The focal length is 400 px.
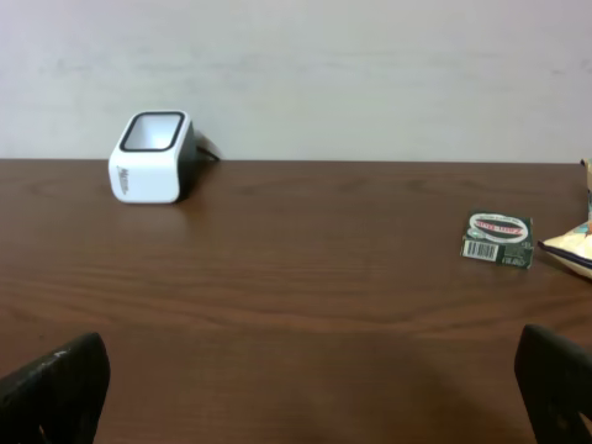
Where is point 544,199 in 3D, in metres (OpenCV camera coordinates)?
(0.323, -0.030, 0.509)

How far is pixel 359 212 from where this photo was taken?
1.602 feet

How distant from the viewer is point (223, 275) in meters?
0.39

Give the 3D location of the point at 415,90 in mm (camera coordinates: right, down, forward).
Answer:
(171, -189, 570)

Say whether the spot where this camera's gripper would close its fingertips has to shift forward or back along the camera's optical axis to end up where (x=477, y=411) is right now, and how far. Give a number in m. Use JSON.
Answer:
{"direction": "forward", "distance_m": 0.164}

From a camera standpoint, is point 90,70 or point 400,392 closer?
point 400,392

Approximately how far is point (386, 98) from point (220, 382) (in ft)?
1.49

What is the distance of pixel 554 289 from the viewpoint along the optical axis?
0.36 m

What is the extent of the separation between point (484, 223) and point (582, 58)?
1.048 feet

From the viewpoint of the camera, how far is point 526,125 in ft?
1.92

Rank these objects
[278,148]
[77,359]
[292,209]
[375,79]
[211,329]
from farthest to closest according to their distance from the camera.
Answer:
[278,148] > [375,79] > [292,209] > [211,329] > [77,359]

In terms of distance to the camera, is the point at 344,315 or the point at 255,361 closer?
the point at 255,361

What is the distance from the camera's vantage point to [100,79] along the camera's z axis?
0.59m

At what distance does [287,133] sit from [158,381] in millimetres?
420

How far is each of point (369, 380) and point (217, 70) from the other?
18.47 inches

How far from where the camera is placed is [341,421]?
0.838 ft

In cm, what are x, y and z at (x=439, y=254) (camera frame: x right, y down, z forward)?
(14.8, 3.4, 40.9)

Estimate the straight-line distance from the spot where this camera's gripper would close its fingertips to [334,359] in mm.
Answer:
214

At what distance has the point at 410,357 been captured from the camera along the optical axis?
29.8cm

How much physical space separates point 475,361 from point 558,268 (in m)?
0.17

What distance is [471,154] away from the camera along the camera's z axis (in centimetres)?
61.3

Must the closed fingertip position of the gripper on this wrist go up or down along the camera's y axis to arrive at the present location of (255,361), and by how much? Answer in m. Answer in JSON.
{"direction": "down", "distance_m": 0.069}

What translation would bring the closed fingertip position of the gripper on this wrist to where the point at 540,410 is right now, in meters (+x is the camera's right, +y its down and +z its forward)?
(0.051, 0.006, -0.010)

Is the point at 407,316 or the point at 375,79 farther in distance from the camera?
the point at 375,79

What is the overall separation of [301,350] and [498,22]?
0.49m

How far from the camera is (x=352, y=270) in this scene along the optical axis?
0.39m

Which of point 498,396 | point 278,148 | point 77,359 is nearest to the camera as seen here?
point 77,359
